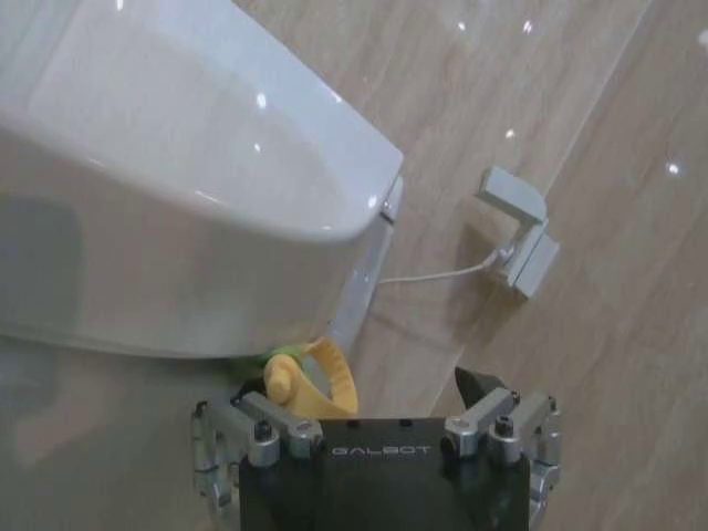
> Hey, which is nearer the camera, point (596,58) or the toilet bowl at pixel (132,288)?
toilet bowl at pixel (132,288)
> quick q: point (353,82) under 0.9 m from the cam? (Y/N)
Y.
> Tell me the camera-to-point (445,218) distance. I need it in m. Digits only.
0.761
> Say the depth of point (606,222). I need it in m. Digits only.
0.551
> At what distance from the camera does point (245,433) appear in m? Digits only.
0.133
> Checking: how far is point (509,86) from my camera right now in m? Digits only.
0.754
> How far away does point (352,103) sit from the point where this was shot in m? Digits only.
0.743
